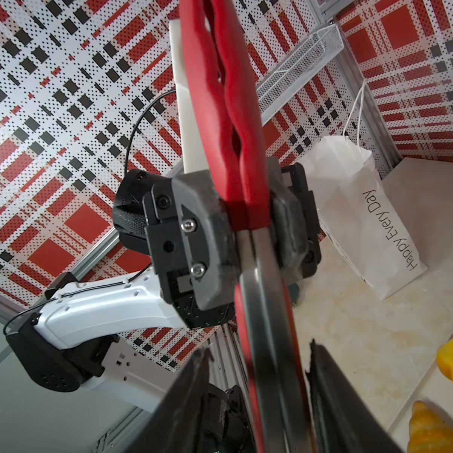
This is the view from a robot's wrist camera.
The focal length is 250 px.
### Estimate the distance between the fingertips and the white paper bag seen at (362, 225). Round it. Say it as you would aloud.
sixteen inches

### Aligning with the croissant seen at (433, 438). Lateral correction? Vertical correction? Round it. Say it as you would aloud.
right nine inches, then down eleven inches

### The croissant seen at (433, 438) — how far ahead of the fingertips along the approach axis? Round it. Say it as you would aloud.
four inches

